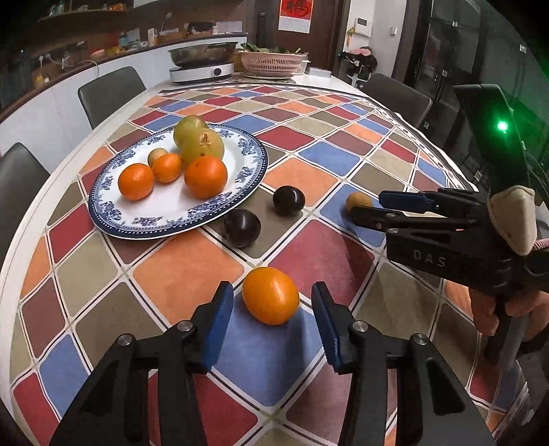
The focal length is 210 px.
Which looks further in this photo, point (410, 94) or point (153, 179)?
point (410, 94)

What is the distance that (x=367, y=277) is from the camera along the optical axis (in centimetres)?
15.5

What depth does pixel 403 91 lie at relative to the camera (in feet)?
1.76

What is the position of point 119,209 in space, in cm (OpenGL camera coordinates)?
(-15.4, 2.5, -17.2)

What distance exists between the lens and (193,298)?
0.14 m

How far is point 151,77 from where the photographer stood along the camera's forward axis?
1.19 meters

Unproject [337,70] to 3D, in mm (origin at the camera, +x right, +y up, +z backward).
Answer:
(686, 1722, -1663)

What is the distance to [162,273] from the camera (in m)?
0.14

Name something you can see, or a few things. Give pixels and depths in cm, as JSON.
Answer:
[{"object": "small tan fruit", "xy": [358, 201], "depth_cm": 18.1}, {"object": "blue-and-white plate", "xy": [164, 219], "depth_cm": 16.3}, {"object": "electric hotpot", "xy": [202, 61], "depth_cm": 51.6}]

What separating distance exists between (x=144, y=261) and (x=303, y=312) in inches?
5.13

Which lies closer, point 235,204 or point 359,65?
point 235,204

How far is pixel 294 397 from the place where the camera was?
9.9 centimetres

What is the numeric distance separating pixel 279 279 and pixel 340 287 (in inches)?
2.23

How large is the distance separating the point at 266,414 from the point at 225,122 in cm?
38.0

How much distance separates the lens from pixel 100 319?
112 millimetres

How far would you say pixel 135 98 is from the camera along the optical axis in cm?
49.9

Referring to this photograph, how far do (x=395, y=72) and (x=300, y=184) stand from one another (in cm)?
193.1

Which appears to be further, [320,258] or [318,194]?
[318,194]
